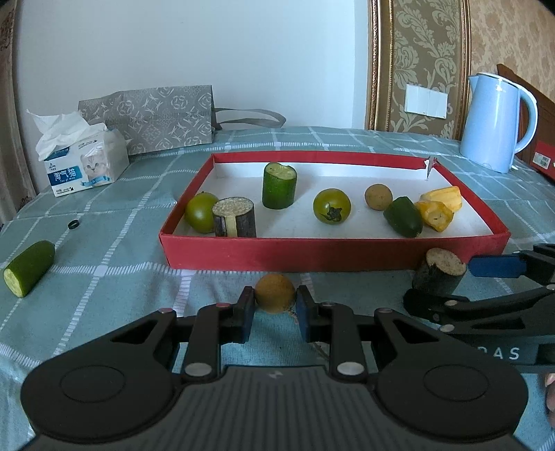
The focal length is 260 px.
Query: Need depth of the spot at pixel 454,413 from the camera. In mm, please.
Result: 36
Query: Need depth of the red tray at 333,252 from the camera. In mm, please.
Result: 180
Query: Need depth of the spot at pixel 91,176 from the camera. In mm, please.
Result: 329
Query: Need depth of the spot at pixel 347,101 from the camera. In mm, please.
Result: 728
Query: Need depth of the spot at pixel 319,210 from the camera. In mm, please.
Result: 230
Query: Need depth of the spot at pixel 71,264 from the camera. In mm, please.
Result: 195
